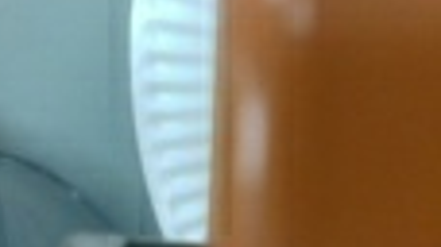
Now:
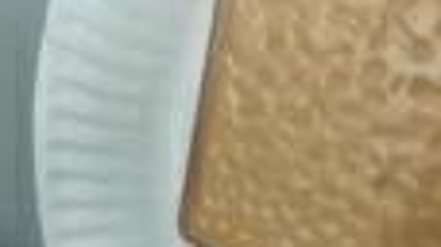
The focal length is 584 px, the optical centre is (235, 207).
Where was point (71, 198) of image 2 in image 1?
[167, 111]
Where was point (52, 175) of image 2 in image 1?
[148, 89]
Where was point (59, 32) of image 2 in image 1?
out of view
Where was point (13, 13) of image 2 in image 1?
out of view
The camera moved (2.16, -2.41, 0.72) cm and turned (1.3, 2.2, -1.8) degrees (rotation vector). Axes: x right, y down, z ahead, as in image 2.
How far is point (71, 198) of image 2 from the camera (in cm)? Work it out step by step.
Same point in image 1: (167, 111)
Lens distortion: small
With the camera's turn undone = (167, 111) rotated by (-1.3, -2.2, 1.8) degrees = (147, 122)
Parallax in x = 147 − 71 = 76 px
Pixels from centre = 147 − 235 = -88 px
Depth = (focal length × move right − pixels from centre × move ahead) / parallax = (584 × 2.16 − (-88) × 0.72) / 76 = (1261.44 − (-63.36)) / 76 = 1324.8 / 76 = 17.4 cm
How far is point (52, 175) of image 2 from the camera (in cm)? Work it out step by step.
Same point in image 1: (148, 89)
Lens distortion: small
With the camera's turn undone = (148, 89) rotated by (-1.3, -2.2, 1.8) degrees = (129, 99)
Parallax in x = 129 − 52 = 77 px
Pixels from centre = 129 − 235 = -106 px
Depth = (focal length × move right − pixels from centre × move ahead) / parallax = (584 × 2.16 − (-106) × 0.72) / 77 = (1261.44 − (-76.32)) / 77 = 1337.76 / 77 = 17.4 cm
